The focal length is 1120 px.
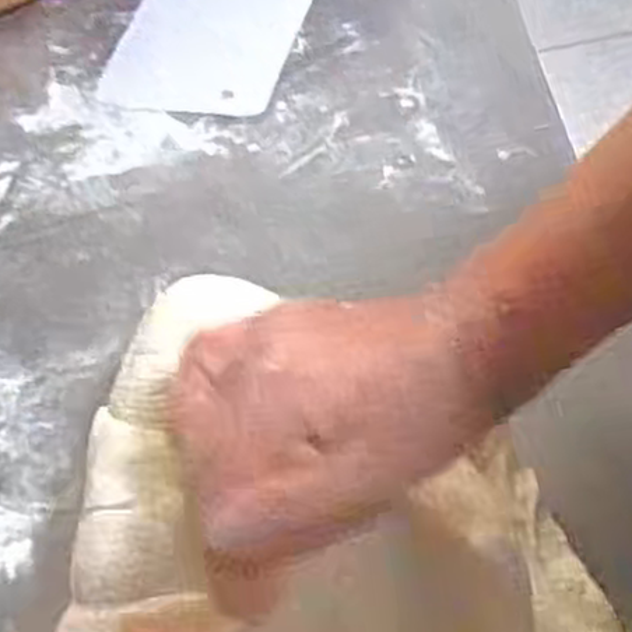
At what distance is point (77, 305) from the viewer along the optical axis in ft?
1.77

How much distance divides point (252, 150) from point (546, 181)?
0.15 m

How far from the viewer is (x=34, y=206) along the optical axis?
22.44 inches

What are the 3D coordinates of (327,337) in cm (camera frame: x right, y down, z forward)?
(0.4, 0.6, 33.5)

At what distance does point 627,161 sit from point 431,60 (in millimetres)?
294

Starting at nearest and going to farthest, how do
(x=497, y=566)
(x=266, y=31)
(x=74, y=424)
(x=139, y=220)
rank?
(x=497, y=566) < (x=74, y=424) < (x=139, y=220) < (x=266, y=31)

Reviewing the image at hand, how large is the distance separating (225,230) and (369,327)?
24.1 cm

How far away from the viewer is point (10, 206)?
1.867ft

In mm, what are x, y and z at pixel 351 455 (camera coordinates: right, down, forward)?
(10, 39, 315)

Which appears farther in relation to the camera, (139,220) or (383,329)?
(139,220)

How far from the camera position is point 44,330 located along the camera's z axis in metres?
0.53

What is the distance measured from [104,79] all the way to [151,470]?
0.28 metres

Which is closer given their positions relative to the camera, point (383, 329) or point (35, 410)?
point (383, 329)

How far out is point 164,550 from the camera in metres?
0.38

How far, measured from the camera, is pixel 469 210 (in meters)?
0.57

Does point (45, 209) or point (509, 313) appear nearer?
point (509, 313)

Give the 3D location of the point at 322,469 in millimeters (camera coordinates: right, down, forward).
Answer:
(2, 42, 313)

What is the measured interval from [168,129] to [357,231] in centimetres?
11.7

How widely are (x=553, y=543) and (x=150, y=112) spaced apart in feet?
1.00

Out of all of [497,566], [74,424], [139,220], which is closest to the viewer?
[497,566]

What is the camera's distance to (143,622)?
365 mm

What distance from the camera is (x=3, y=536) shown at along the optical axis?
1.601ft

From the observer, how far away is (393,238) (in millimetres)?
565
